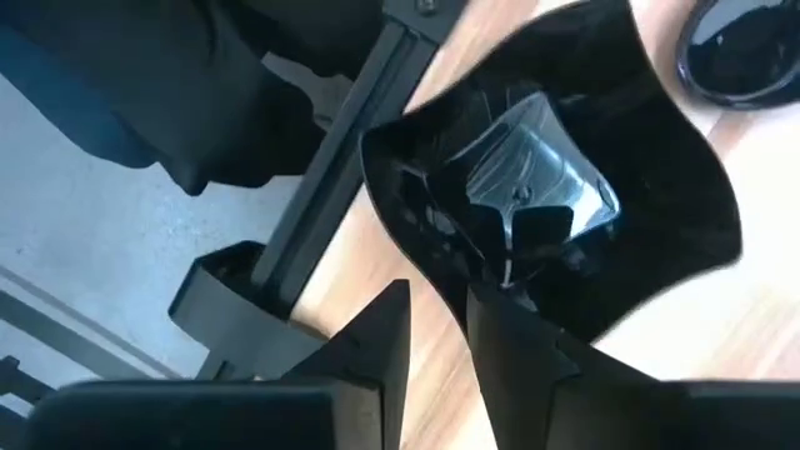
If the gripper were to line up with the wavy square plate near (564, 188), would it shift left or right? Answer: Right
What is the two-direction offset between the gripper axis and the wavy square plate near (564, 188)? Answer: 4.3 cm right, then 2.2 cm up
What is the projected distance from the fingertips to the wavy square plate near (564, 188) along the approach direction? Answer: 3.4 cm
